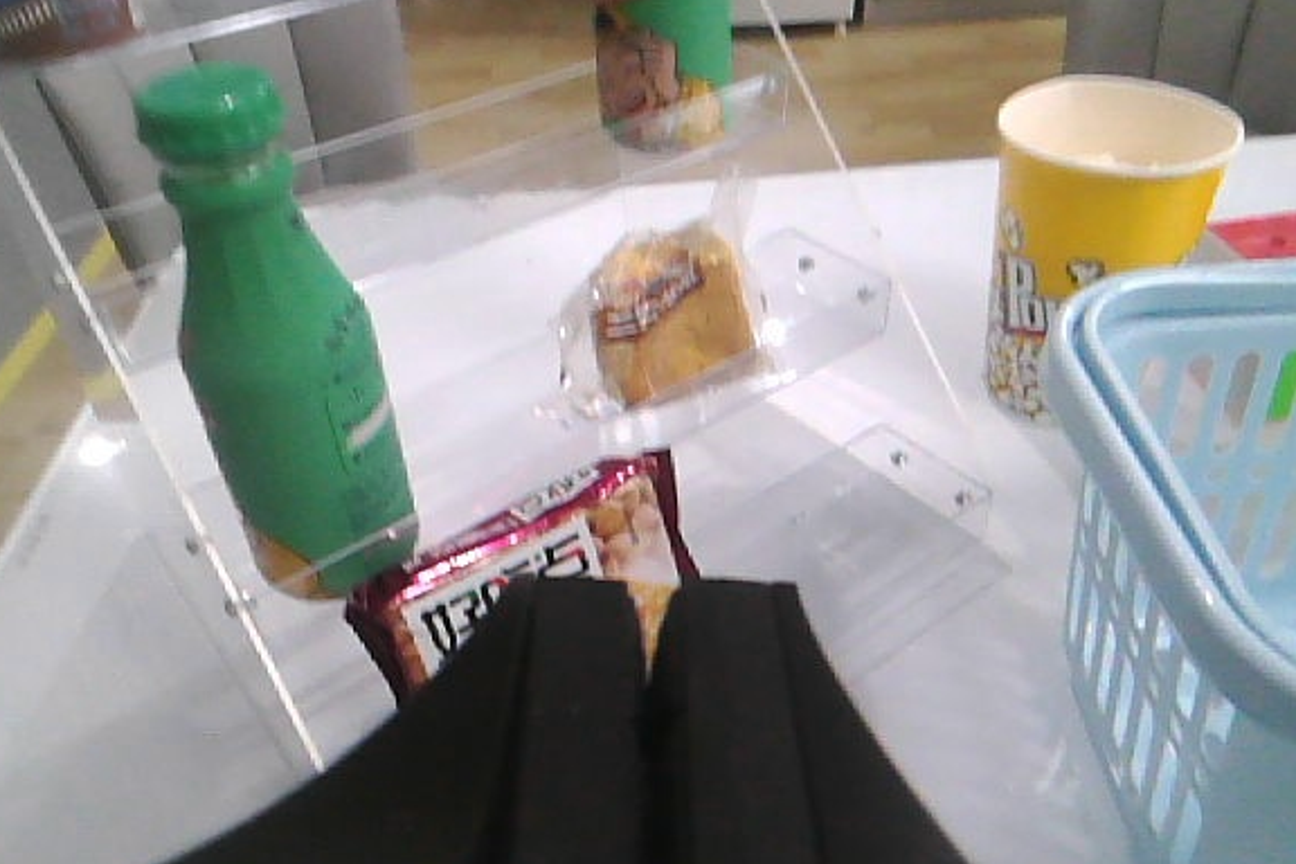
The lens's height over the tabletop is 0.423 m.
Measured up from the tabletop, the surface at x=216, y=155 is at 0.287 m.
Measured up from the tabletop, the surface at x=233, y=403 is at 0.202 m.
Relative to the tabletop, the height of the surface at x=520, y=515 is 0.125 m.
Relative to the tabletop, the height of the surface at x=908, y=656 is 0.000 m.
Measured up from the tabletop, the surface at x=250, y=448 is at 0.182 m.
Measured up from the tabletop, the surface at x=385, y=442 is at 0.165 m.
